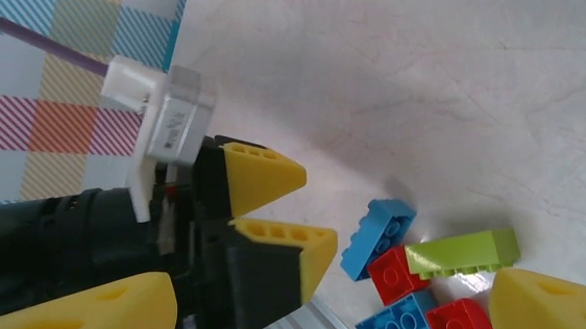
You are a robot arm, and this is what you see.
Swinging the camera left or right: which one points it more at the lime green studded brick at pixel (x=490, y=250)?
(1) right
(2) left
(1) right
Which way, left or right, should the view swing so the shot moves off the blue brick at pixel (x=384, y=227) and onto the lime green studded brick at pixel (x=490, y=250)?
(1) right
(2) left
(1) right
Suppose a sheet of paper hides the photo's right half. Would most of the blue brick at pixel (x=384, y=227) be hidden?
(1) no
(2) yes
(2) yes
